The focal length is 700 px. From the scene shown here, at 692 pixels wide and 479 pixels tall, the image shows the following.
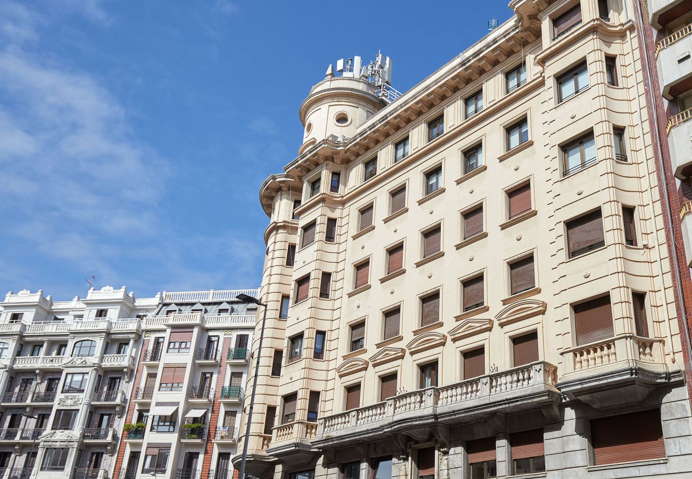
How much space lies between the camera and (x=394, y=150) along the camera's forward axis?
38.0 m

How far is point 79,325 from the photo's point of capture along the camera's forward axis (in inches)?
2625

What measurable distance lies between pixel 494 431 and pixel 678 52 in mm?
15149

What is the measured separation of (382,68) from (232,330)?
25.6 meters

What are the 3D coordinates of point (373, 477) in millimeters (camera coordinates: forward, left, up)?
(29484, -1161, -10069)

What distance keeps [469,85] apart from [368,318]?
12.6 m

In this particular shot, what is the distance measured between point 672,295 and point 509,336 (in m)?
6.24

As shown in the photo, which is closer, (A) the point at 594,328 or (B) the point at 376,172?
(A) the point at 594,328

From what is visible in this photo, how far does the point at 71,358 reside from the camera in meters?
64.1

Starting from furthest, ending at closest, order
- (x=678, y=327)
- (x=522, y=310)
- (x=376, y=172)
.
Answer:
(x=376, y=172), (x=522, y=310), (x=678, y=327)

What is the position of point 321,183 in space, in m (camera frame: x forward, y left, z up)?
(40.66, 1.45, 3.25)

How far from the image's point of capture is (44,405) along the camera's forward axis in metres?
63.0

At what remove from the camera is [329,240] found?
39031 mm

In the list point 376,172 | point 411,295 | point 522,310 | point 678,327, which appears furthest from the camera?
point 376,172

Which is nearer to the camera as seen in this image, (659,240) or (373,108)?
(659,240)

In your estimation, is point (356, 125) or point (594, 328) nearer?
point (594, 328)

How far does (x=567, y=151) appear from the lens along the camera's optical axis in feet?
89.1

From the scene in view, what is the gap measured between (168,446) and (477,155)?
35638 millimetres

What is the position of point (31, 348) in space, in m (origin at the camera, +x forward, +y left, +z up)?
(68.56, 31.02, -10.72)

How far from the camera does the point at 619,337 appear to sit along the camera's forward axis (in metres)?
21.6

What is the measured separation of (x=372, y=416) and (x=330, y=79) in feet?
81.2

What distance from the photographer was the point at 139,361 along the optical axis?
62500 mm

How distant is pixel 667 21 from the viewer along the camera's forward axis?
26.3m
